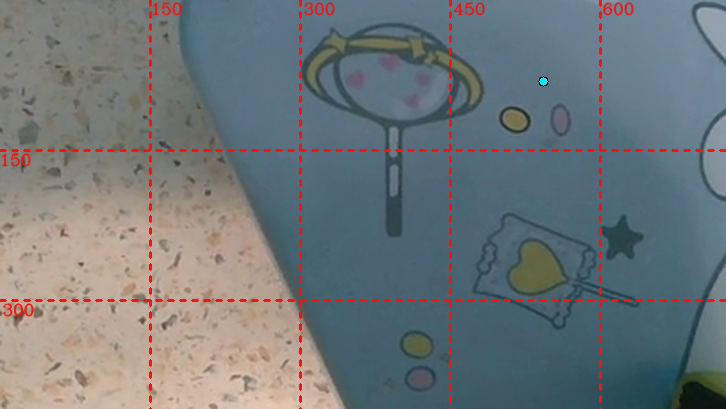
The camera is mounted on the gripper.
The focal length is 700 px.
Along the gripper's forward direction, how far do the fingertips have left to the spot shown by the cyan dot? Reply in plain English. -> 1.6 cm or so.
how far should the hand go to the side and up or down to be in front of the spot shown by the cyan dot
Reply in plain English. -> About 2.8 cm to the right and 4.0 cm up.
